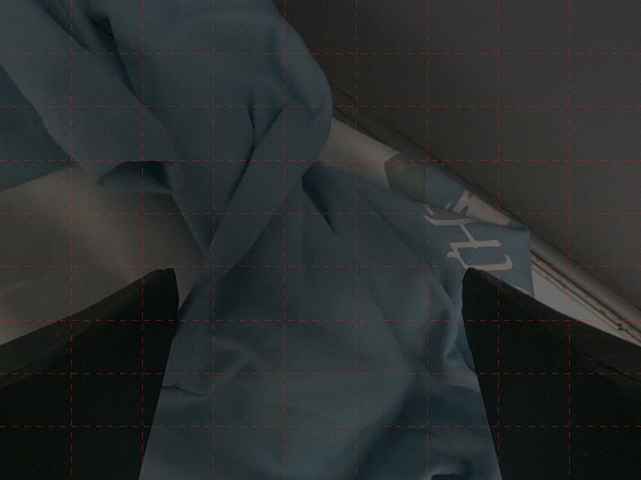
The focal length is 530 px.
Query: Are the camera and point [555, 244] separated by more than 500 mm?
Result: Nope.
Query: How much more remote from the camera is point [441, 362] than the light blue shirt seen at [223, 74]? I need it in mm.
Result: 27 mm.
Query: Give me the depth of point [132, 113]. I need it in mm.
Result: 134 mm.
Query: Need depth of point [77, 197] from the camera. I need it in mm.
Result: 175 mm.
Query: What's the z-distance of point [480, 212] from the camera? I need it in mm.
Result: 180 mm.
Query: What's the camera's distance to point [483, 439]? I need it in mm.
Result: 190 mm.
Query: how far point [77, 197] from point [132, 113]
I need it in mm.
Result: 56 mm.
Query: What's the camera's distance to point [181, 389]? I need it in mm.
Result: 171 mm.
